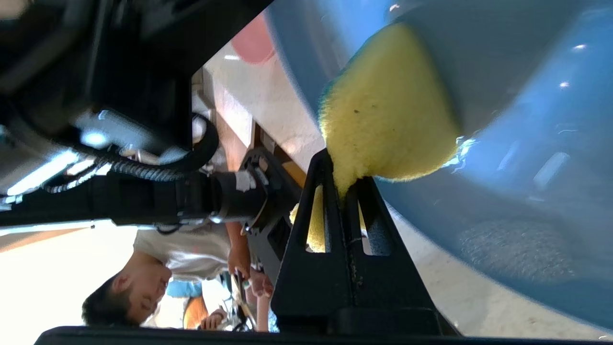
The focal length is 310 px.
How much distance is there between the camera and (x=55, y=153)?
0.499ft

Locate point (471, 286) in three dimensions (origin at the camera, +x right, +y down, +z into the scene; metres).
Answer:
(0.133, 0.091, 0.248)

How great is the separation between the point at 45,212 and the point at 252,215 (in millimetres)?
274

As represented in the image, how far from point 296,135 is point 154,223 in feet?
0.737

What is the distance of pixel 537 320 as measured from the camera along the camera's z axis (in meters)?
0.211

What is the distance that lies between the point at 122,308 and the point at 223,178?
2.844 feet

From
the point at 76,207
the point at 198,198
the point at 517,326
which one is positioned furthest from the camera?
the point at 198,198

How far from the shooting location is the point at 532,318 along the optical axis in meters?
0.213

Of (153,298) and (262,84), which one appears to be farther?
(153,298)

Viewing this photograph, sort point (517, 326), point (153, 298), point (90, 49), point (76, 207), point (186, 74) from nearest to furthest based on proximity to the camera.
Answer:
point (90, 49), point (186, 74), point (517, 326), point (76, 207), point (153, 298)

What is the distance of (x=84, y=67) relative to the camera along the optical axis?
128 mm

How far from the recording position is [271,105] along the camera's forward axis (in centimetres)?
47.0

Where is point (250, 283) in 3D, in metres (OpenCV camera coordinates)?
(-0.217, 0.419, 1.179)

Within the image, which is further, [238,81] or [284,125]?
[238,81]

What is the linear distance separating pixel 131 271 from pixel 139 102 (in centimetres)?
117.3

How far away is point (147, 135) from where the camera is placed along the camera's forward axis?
0.478 feet

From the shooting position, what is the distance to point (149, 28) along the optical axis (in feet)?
0.463

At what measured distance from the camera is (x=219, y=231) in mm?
1203

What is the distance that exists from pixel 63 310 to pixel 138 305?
2.201 metres

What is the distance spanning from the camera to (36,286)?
2592 millimetres

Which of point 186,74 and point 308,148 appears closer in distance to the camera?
point 186,74

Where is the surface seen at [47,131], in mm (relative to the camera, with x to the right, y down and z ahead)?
(-123, -20, 145)
